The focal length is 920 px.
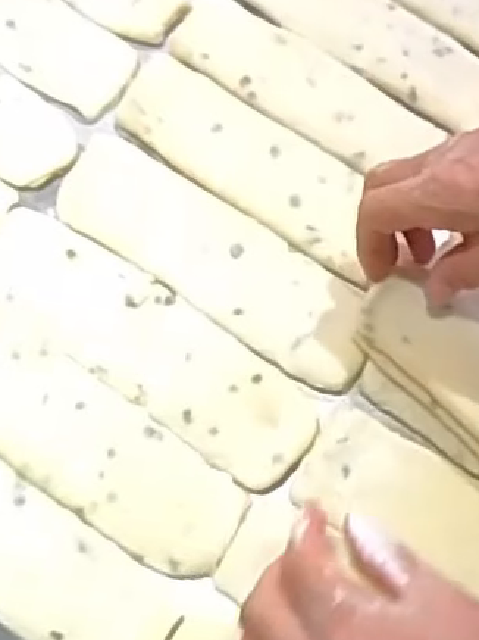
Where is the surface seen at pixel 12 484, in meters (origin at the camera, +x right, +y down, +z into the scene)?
(-0.109, 0.079, 0.468)

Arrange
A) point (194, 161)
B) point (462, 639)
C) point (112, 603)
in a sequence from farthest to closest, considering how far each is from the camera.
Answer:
point (194, 161) > point (112, 603) > point (462, 639)

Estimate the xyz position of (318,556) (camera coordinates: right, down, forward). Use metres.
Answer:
(0.032, 0.095, 0.376)

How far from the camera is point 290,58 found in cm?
54.6

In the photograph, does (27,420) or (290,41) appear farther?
(290,41)

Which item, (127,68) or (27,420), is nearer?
(27,420)

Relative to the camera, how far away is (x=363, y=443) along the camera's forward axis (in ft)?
1.522

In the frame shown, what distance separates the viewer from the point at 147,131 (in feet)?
1.744

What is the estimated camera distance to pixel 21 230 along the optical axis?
517mm

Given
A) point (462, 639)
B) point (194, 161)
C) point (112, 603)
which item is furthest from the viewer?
point (194, 161)

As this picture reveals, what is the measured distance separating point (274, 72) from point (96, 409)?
222 mm

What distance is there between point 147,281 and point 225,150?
3.48 inches

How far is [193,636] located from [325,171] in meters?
0.251

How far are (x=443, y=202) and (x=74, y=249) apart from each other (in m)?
0.213

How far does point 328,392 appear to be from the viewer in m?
0.476

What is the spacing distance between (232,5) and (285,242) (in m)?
0.166

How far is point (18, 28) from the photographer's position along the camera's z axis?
0.559 metres

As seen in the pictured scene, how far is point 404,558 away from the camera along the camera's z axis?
0.375 metres

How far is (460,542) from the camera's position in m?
0.446

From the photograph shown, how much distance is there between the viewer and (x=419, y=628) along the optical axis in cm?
33.9

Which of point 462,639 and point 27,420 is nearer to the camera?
point 462,639

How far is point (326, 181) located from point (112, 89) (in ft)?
0.473

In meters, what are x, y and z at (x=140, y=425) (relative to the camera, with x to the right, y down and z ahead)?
(-0.049, 0.053, 0.476)
